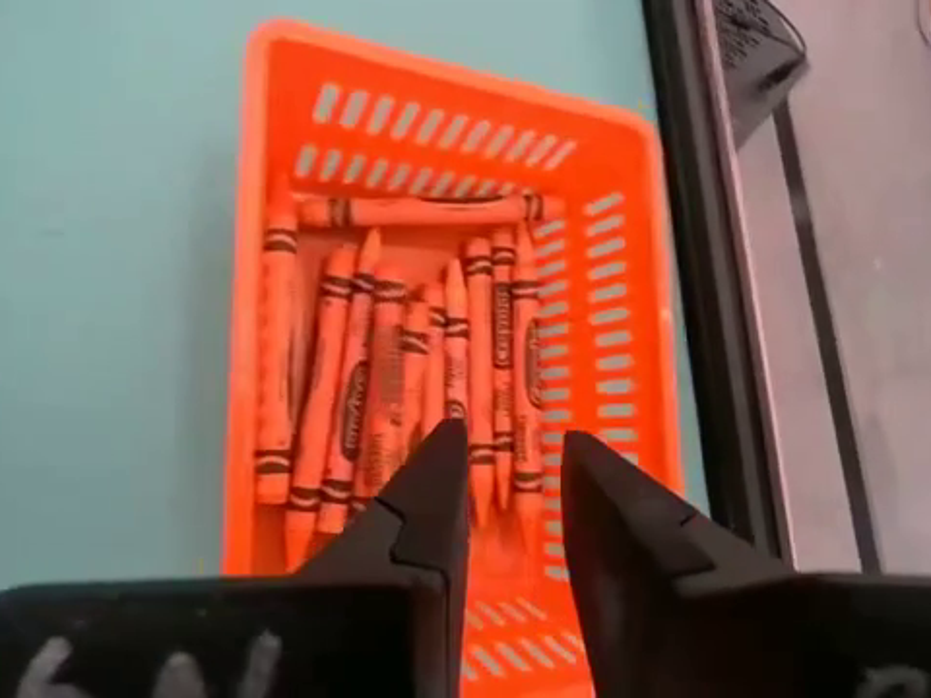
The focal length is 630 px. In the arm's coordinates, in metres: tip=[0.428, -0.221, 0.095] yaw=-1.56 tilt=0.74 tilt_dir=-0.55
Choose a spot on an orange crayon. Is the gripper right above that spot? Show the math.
Orange crayon: pixel (355, 361)
Spot straight below the gripper: (363, 481)
Error right in the picture ~ -0.009 m
Error up in the picture ~ 0.032 m
Picture right, in the arm's axes = (cos(yaw), sin(yaw)) = (cos(-1.56), sin(-1.56)) = (0.011, -1.000)
Picture up, in the arm's axes = (-sin(yaw), cos(yaw)) = (1.000, 0.011)
Move = error right * picture right + error up * picture up = -0.009 * (0.011, -1.000) + 0.032 * (1.000, 0.011) = (0.032, 0.009) m
New position = tip + move = (0.428, -0.221) + (0.032, 0.009) = (0.460, -0.212) m
Length of the move = sqrt(0.032**2 + 0.009**2) = 0.033 m
Lined up (within 0.02 m)? 0.033 >= 0.02, so no
